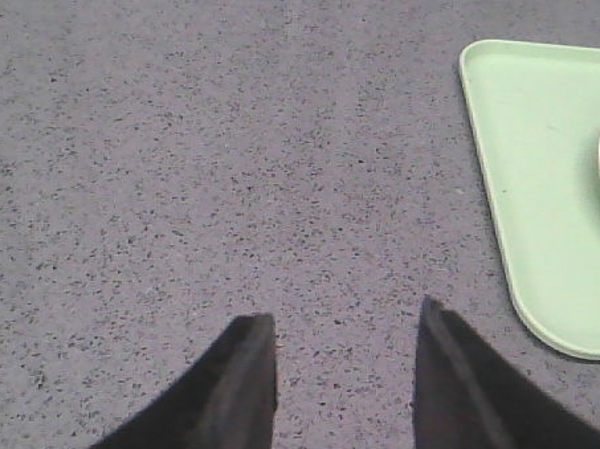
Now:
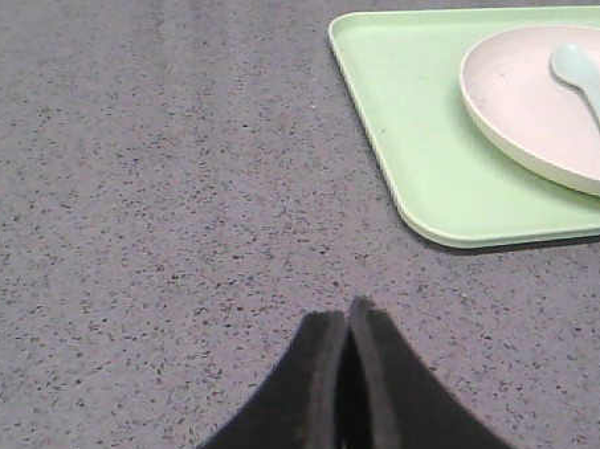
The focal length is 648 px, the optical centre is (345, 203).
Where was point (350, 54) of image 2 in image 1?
[479, 88]
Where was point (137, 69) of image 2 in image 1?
[259, 77]
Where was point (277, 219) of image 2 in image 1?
[383, 282]
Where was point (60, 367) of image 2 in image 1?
hidden
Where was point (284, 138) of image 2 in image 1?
[399, 183]
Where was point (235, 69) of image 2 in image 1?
[357, 90]
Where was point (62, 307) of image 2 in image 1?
[165, 353]
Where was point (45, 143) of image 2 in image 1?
[164, 155]
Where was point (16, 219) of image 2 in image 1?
[130, 241]
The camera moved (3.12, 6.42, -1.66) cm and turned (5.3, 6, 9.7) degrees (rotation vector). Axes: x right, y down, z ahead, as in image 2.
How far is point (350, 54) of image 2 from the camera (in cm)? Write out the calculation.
In image 1: (479, 88)
Lens distortion: small
With the camera's turn undone = (479, 88) rotated by (-5.3, -6, -9.7) degrees = (393, 135)
Shift in y = 135 - 54 = 81 px
Pixels from centre = 135 - 203 = -68 px
Depth = (focal length × move down - pixels from centre × move ahead) / shift = (648 × 6.42 - (-68) × (-1.66)) / 81 = (4160.16 - 112.88) / 81 = 4047.28 / 81 = 50.0 cm
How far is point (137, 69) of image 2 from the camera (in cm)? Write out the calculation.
In image 1: (259, 77)
Lens distortion: small
With the camera's turn undone = (259, 77) rotated by (-5.3, -6, -9.7) degrees = (175, 158)
Shift in y = 158 - 69 = 89 px
Pixels from centre = 158 - 203 = -45 px
Depth = (focal length × move down - pixels from centre × move ahead) / shift = (648 × 6.42 - (-45) × (-1.66)) / 89 = (4160.16 - 74.7) / 89 = 4085.46 / 89 = 45.9 cm
